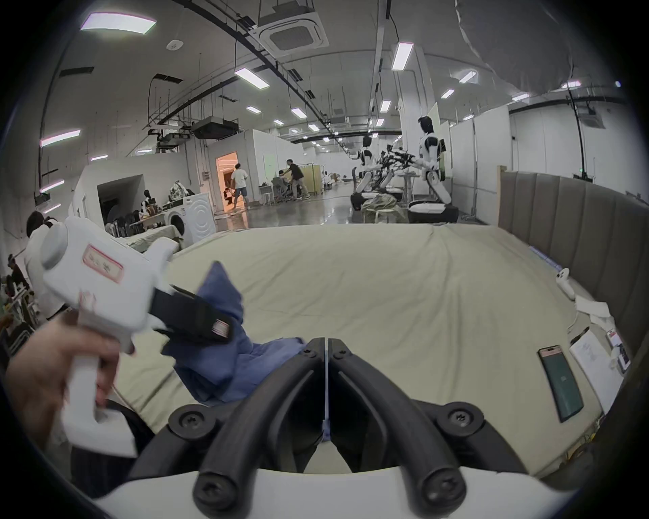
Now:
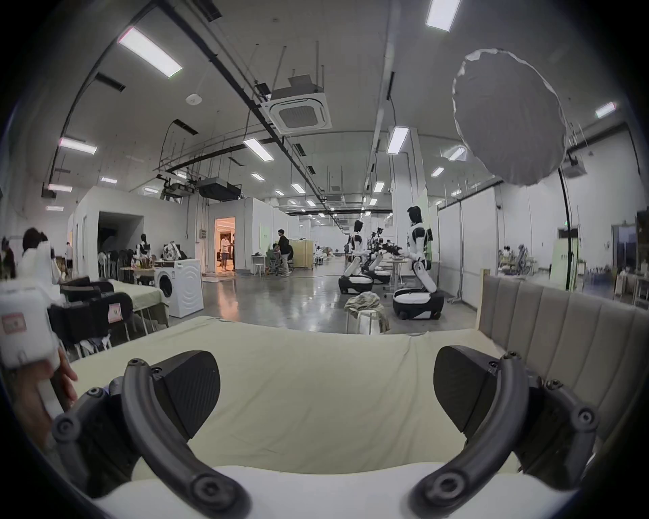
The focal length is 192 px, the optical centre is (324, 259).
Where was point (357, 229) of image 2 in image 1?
[366, 144]
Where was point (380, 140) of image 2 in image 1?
[383, 58]
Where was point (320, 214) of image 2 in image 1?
[325, 139]
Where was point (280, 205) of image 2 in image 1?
[281, 135]
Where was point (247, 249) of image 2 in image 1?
[253, 181]
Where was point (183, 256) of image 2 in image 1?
[190, 193]
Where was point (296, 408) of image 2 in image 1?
[329, 274]
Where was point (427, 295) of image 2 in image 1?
[442, 206]
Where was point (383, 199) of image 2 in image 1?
[390, 121]
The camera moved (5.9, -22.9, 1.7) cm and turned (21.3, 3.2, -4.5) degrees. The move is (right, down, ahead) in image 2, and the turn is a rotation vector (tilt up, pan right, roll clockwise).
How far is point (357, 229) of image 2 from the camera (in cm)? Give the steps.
Same point in image 1: (366, 144)
Lens distortion: too large to triangulate
Depth by eye ~ 416.2 cm
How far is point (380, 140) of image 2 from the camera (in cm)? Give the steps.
Same point in image 1: (383, 58)
Lens distortion: too large to triangulate
Depth by eye ~ 623.4 cm
